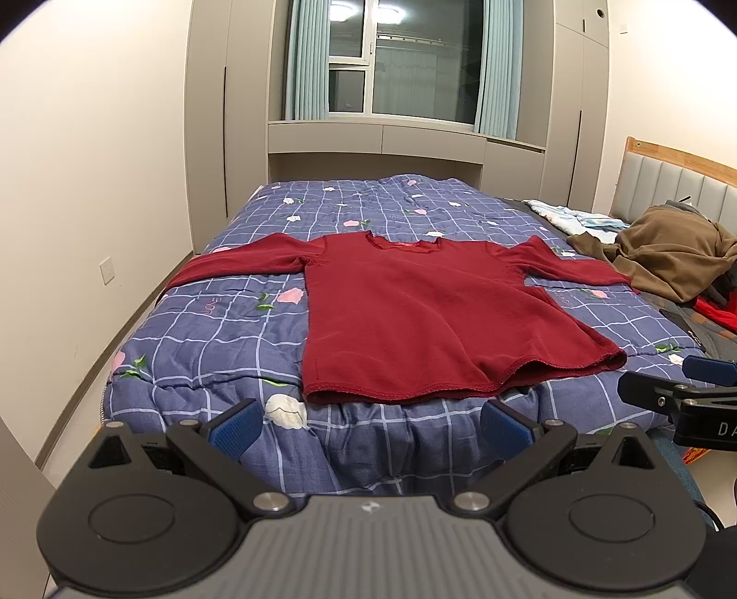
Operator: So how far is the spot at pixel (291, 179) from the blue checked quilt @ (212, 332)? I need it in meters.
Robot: 1.9 metres
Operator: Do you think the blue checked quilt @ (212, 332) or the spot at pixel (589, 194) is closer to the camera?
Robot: The blue checked quilt @ (212, 332)
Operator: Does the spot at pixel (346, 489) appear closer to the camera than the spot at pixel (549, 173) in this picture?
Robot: Yes
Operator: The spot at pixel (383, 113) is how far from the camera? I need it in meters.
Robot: 2.4 metres
